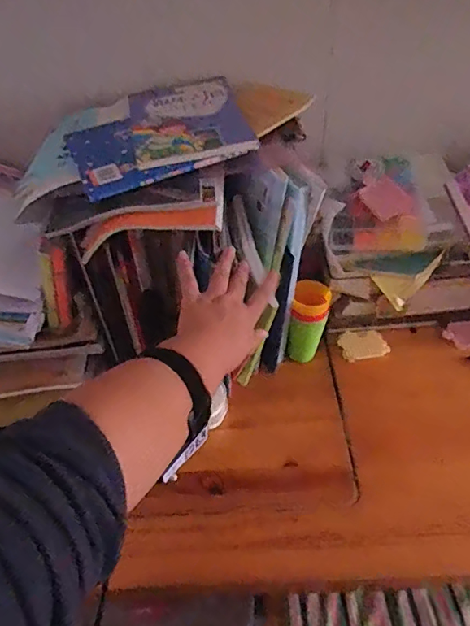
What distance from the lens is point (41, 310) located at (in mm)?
618

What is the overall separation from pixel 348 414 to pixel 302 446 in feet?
0.288

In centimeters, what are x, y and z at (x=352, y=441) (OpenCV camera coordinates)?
(16.3, 17.7, 65.6)

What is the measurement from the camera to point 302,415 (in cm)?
69.4

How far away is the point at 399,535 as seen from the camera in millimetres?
556

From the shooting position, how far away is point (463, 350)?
75.3 centimetres

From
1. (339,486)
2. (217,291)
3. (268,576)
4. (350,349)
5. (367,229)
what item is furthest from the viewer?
(350,349)

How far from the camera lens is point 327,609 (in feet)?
2.425

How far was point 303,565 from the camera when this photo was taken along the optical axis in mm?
554

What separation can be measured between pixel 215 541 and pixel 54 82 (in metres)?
1.074

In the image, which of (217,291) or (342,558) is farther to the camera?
(342,558)

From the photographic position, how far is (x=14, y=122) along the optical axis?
43.85 inches

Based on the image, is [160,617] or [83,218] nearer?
[83,218]

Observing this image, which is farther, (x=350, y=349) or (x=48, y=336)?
(x=350, y=349)

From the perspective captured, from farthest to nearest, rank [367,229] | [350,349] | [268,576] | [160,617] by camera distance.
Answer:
[160,617], [350,349], [367,229], [268,576]

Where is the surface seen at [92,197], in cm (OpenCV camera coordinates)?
(-15.8, -12.9, 52.7)

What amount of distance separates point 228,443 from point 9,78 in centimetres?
89.0

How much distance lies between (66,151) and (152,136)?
11.9cm

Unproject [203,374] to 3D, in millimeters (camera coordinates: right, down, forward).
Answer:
(-26, 51, 396)

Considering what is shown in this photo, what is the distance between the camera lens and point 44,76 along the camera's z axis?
109.5cm

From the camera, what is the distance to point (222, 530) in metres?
0.579

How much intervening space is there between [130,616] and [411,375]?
662 millimetres

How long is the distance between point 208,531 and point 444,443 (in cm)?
32.9
